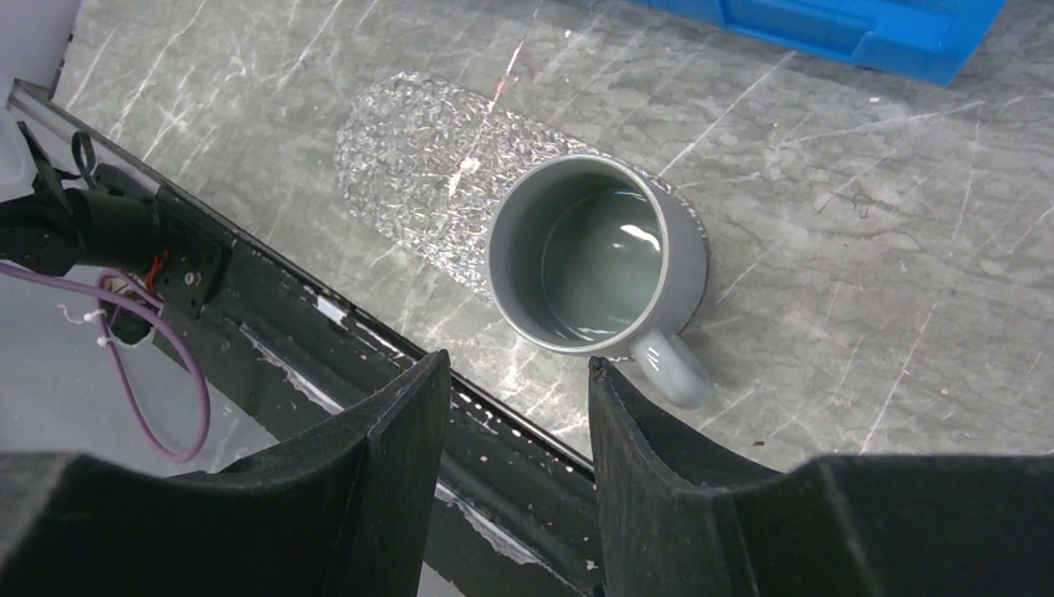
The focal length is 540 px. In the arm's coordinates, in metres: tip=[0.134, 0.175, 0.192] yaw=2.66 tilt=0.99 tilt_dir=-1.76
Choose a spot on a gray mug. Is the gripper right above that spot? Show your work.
Gray mug: pixel (597, 256)
Where the gripper would land: (654, 344)
Gap right in the image: about -0.031 m
Gap up in the image: about 0.051 m
Image right, in the arm's axes = (cos(yaw), sin(yaw)) = (cos(2.66), sin(2.66)) = (-0.886, 0.463)
Image up, in the arm's axes = (-sin(yaw), cos(yaw)) = (-0.463, -0.886)
Move = gap right * image right + gap up * image up = -0.031 * (-0.886, 0.463) + 0.051 * (-0.463, -0.886) = (0.004, -0.060) m
Target = tip + move = (0.134, 0.175) + (0.004, -0.060) = (0.138, 0.115) m
Length of the move = sqrt(0.004^2 + (-0.060)^2) = 0.060 m
Lined up (within 0.02 m)? 0.060 >= 0.02, so no
